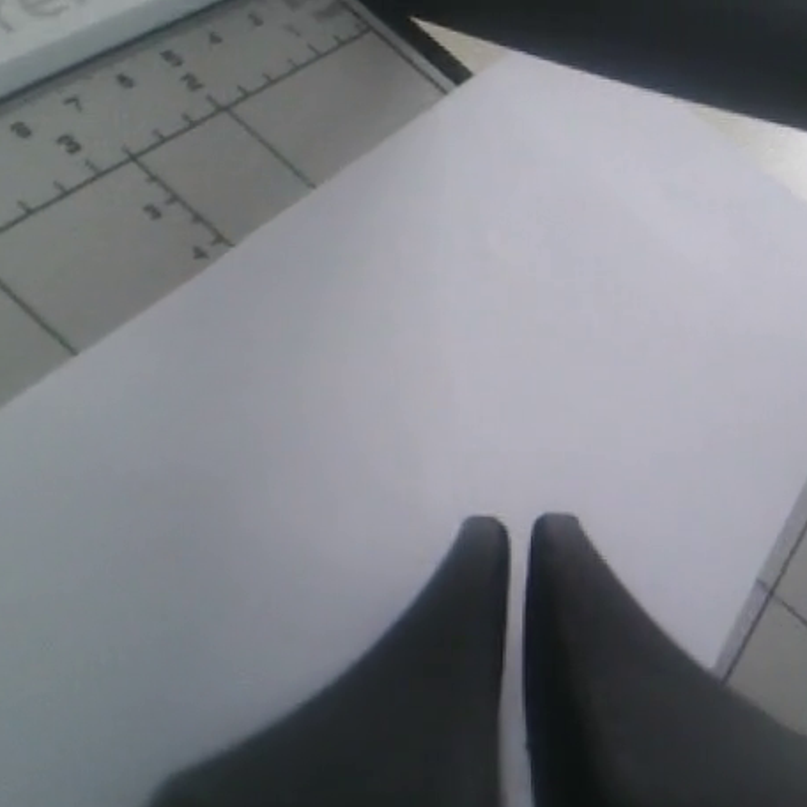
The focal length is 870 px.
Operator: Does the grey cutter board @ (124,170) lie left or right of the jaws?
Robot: left
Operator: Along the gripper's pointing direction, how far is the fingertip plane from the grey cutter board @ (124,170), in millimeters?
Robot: about 54 millimeters
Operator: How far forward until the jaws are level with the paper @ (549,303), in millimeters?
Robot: about 65 millimeters
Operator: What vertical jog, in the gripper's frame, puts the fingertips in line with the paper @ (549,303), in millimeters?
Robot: up: 27 millimeters
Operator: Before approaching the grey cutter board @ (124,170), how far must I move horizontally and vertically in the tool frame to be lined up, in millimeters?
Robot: left: 72 millimeters / up: 53 millimeters
